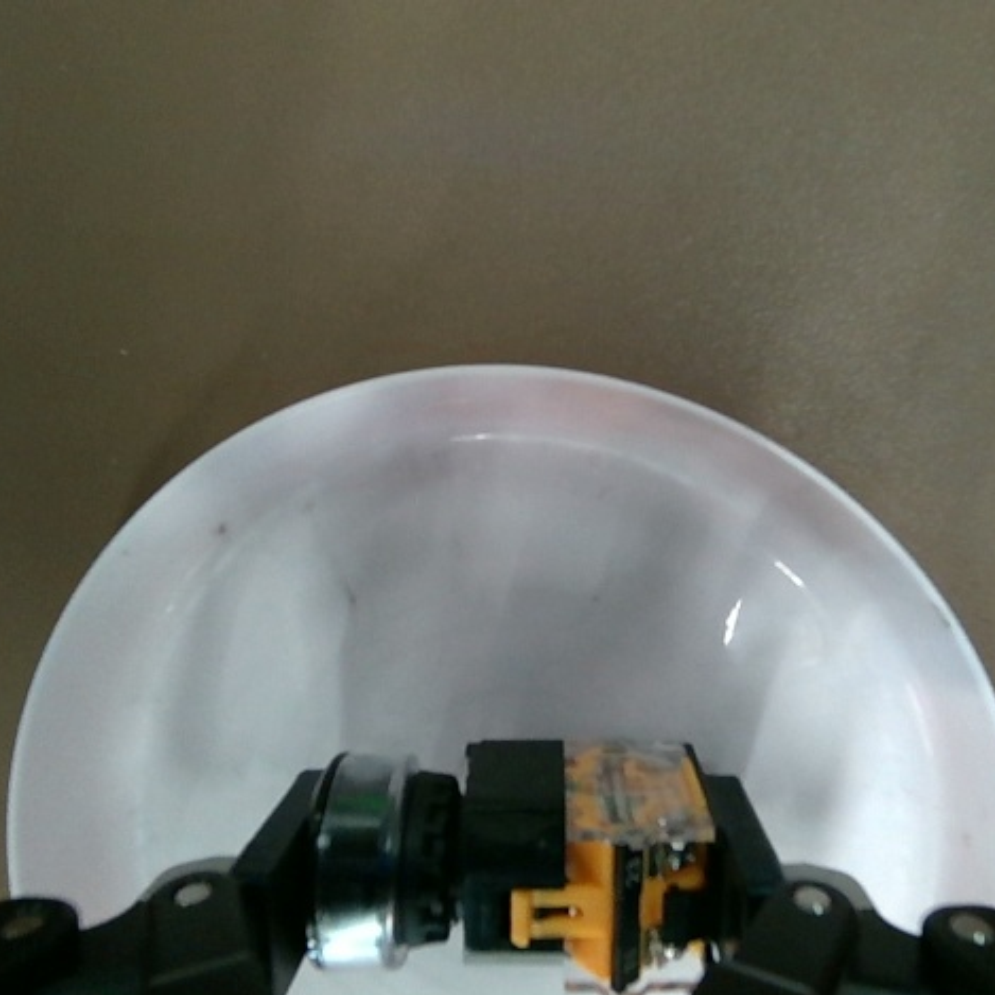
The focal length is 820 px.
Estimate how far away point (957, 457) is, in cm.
15.3
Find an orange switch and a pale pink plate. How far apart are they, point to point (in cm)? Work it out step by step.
Orange switch: at (601, 836), depth: about 12.6 cm
Pale pink plate: at (535, 550), depth: about 15.6 cm
Offset across the image: about 4.4 cm
Depth offset = 15.6 - 12.6 = 3.0 cm
Straight-line distance = sqrt(offset across the image^2 + depth offset^2) = sqrt(4.4^2 + 3.0^2) = 5.3 cm
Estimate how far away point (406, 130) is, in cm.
15.2
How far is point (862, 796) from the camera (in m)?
0.16
